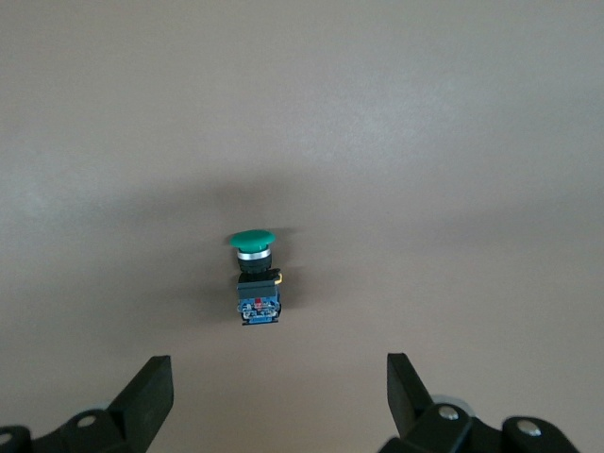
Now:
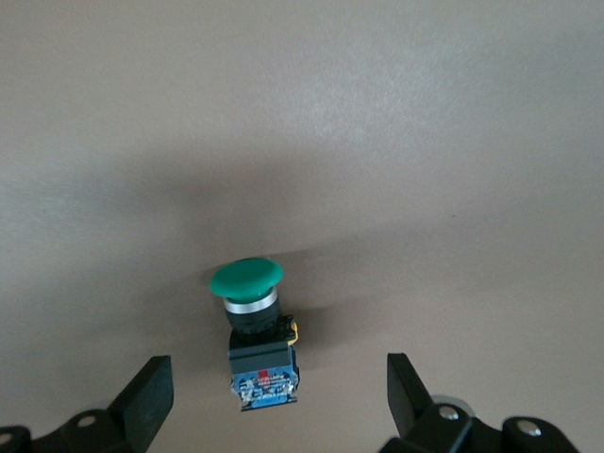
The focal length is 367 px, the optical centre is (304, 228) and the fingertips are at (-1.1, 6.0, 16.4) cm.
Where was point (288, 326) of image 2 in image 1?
[276, 273]
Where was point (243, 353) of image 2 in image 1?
[246, 286]
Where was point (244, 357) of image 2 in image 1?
[247, 288]
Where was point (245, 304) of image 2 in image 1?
[250, 253]
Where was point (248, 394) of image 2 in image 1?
[247, 314]
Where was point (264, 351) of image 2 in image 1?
[259, 285]
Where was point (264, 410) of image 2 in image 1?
[257, 326]
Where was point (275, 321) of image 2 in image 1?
[267, 268]
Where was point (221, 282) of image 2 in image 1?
[235, 239]
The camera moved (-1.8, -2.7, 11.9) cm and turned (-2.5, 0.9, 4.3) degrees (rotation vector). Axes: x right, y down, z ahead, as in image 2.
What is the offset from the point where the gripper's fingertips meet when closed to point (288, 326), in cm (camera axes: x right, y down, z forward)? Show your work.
Match in image 1: (276, 273)
Lens distortion: small
Corrected for the turn = (276, 273) rotated by (2.5, -0.9, -4.3) degrees = (273, 259)
Disparity in y = 259 - 326 = -67 px
Pixels from centre = 259 - 228 = 31 px
Depth = (focal length * move down - pixels from centre * move ahead) / disparity = (367 * (-2.7) - 31 * 11.9) / (-67) = (-990.9 - 368.9) / (-67) = -1359.8 / (-67) = 20.3 cm
Right of the camera = (x - centre x) * depth / focal length = (288 - 304) * 20.3 / 367 = -0.9 cm
Down from the camera = (y - centre y) * depth / focal length = (326 - 228) * 20.3 / 367 = 5.4 cm
Offset = (right, down, depth) - fingertips = (-0.9, 5.4, 20.3) - (-1.1, 6.0, 16.4) = (0.2, -0.6, 3.9) cm
If I closed now, would that point be between the fingertips? no
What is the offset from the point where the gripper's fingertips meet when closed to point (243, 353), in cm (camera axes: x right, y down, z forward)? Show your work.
Match in image 1: (246, 286)
Lens distortion: small
Corrected for the turn = (246, 286) rotated by (2.5, -0.9, -4.3) degrees = (244, 274)
Disparity in y = 274 - 353 = -79 px
Pixels from centre = 274 - 228 = 46 px
Depth = (focal length * move down - pixels from centre * move ahead) / disparity = (367 * (-2.7) - 46 * 11.9) / (-79) = (-990.9 - 547.4) / (-79) = -1538.3 / (-79) = 19.5 cm
Right of the camera = (x - centre x) * depth / focal length = (243 - 304) * 19.5 / 367 = -3.2 cm
Down from the camera = (y - centre y) * depth / focal length = (353 - 228) * 19.5 / 367 = 6.6 cm
Offset = (right, down, depth) - fingertips = (-3.2, 6.6, 19.5) - (-1.1, 6.0, 16.4) = (-2.1, 0.6, 3.1) cm
If I closed now, would that point be between the fingertips? no
